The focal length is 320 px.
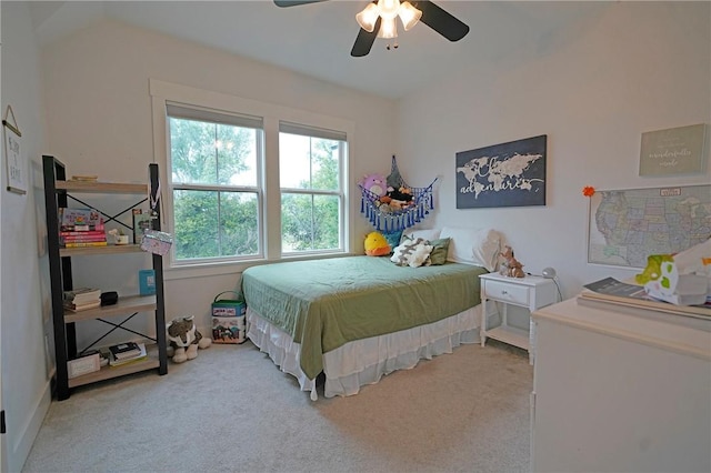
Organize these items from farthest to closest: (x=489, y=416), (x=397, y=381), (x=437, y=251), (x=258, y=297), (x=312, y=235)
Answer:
(x=312, y=235) > (x=437, y=251) > (x=258, y=297) > (x=397, y=381) > (x=489, y=416)

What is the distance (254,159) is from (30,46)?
1.67m

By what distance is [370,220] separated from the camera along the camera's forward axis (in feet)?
13.3

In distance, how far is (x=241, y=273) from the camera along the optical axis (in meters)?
3.18

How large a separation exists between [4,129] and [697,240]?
3910 millimetres

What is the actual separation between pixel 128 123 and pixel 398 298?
8.44 ft

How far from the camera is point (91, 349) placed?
2.51 metres

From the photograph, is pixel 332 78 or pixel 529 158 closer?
pixel 529 158

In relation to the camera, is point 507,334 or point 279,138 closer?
point 507,334

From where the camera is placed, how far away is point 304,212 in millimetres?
3672

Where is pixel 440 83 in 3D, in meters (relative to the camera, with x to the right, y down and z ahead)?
(0.96, -1.72, 3.64)

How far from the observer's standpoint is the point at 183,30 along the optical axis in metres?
2.69

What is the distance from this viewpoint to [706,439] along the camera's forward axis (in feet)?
1.96

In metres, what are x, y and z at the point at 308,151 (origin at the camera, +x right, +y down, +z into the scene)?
(-0.54, -0.96, 3.67)

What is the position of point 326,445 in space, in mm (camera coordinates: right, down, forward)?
(-145, 1029, 1589)

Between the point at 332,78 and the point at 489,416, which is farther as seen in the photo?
the point at 332,78

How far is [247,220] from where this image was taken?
3.29 meters

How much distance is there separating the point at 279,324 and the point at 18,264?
1410 millimetres

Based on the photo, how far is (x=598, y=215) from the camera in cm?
250

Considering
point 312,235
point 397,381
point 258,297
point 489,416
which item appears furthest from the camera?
point 312,235

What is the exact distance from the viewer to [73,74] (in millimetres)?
2412

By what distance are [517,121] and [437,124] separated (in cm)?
94

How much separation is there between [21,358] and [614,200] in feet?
12.4
